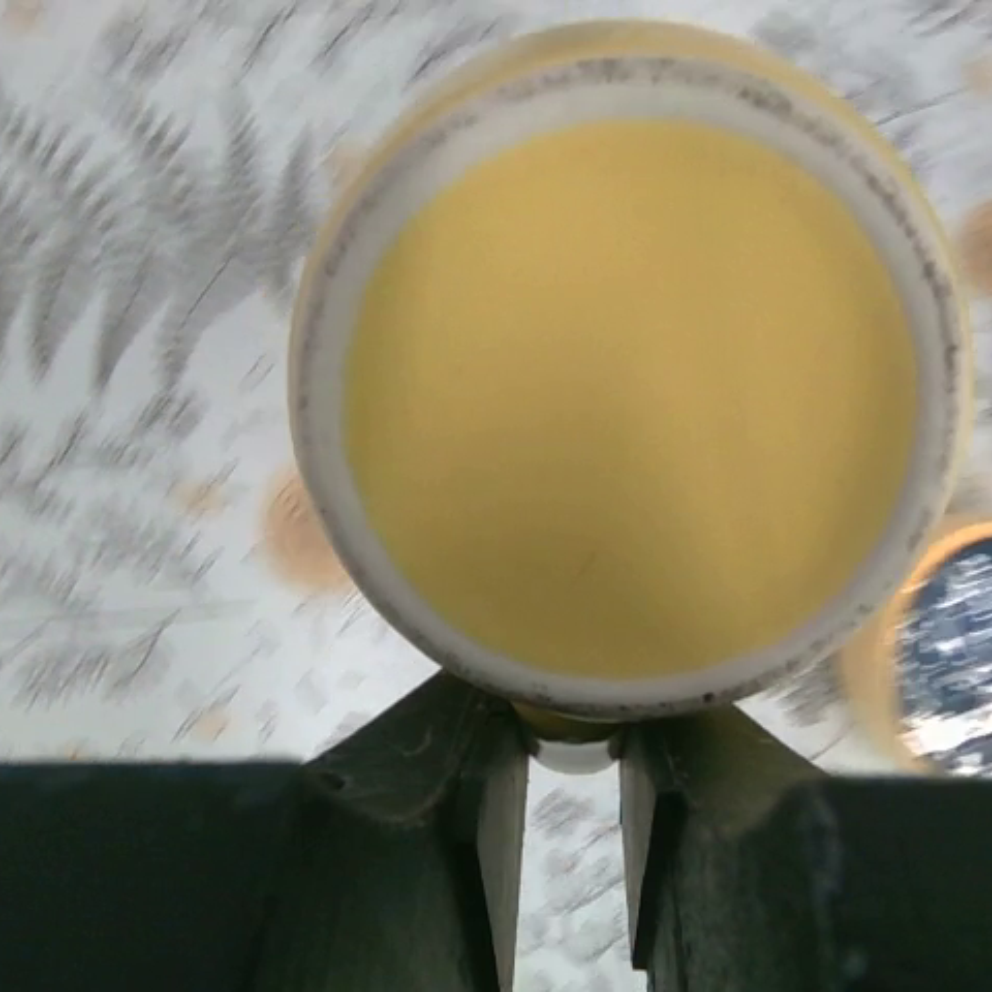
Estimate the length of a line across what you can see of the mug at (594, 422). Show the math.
Physical span: about 6.0 cm
Edge pixels: (426, 654), (833, 97)
Apparent span = sqrt((833 - 426)^2 + (654 - 97)^2) = 690 px
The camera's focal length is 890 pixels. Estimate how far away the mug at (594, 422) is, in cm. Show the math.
Depth = focal length * physical span / apparent span = 890 * 6.0 / 690 = 7.7 cm
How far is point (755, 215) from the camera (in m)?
0.074
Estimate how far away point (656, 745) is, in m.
0.087
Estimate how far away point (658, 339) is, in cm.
7.6
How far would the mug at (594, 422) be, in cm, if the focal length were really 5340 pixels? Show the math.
Depth = focal length * physical span / apparent span = 5340 * 6.0 / 690 = 46.4 cm
